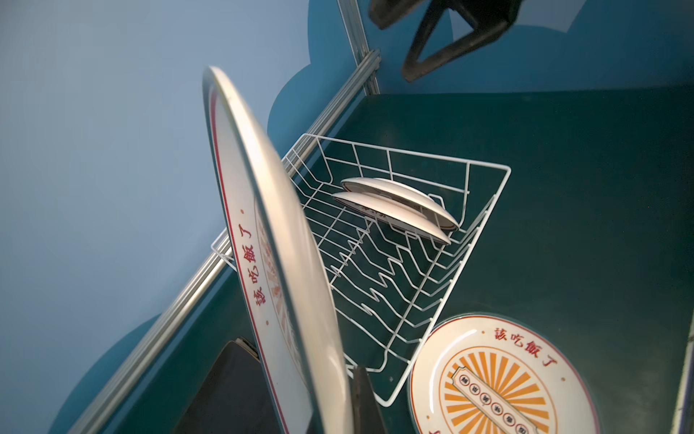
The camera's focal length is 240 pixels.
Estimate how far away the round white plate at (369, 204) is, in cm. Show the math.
Real size ≈ 14.8 cm
Edge pixels: (340, 192), (443, 232)
Apparent size = √((443 - 340)² + (232 - 192)²) = 110 px
Depth = focal length × real size / apparent size = 240 × 14.8 / 110 = 32.3 cm
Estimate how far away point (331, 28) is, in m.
0.63
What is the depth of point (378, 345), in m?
0.39
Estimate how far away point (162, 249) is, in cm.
48.6
